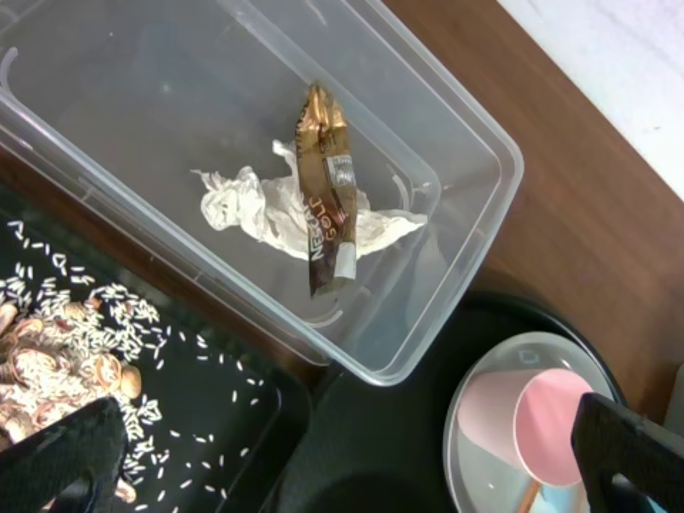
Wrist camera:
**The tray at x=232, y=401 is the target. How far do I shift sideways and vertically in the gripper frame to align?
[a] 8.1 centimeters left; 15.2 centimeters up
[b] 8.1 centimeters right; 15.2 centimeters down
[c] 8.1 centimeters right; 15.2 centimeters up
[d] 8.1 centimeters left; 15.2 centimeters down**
d

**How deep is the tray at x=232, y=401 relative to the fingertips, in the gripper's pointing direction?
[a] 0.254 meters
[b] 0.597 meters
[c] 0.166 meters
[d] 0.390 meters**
c

